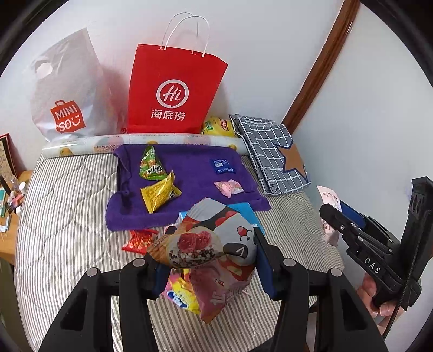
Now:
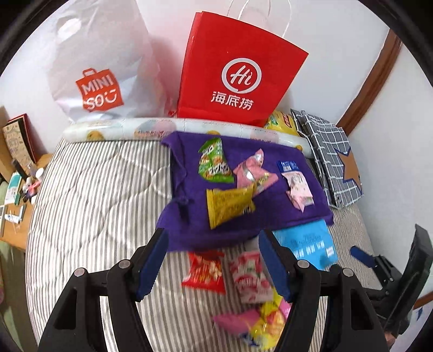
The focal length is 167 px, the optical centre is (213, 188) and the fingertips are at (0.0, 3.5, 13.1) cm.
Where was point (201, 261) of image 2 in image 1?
[136, 234]
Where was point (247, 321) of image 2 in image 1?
[171, 279]
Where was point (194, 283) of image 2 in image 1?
[130, 248]
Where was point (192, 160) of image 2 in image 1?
[135, 165]
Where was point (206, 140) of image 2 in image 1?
[145, 148]
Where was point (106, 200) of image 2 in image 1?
[75, 198]
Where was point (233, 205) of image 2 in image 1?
[161, 193]
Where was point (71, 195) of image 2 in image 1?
[50, 197]
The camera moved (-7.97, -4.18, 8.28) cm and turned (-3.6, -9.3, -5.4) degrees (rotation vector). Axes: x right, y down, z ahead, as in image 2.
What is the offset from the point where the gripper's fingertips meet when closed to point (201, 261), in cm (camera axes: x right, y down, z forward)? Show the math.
Same point in image 1: (136, 234)
Lens distortion: significant, but it mostly cancels in the depth
With the camera's turn undone = (136, 234) rotated by (3.6, 9.3, 5.4) degrees = (164, 215)
Shift in y = 215 - 261 = -46 px
Pixels from centre = 215 - 188 = 27 px
Depth = (focal length * move down - pixels from centre * move ahead) / shift = (167 * (-4.18) - 27 * 8.28) / (-46) = (-698.06 - 223.56) / (-46) = -921.62 / (-46) = 20.0 cm
Right of the camera ≈ -1.5 cm
Down from the camera ≈ 9.5 cm
Offset = (right, down, depth) - fingertips = (-1.5, 9.5, 20.0) - (0.0, 3.5, 13.1) = (-1.5, 6.0, 6.9) cm
Between the fingers? no
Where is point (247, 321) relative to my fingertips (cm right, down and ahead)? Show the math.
Same point in image 1: (171, 279)
Lens distortion: too large to triangulate
Estimated depth ≈ 15.0 cm
Right of the camera ≈ 4.1 cm
Down from the camera ≈ 16.0 cm
Offset = (right, down, depth) - fingertips = (4.1, 16.0, 15.0) - (0.0, 3.5, 13.1) = (4.1, 12.5, 1.9) cm
Between the fingers? no
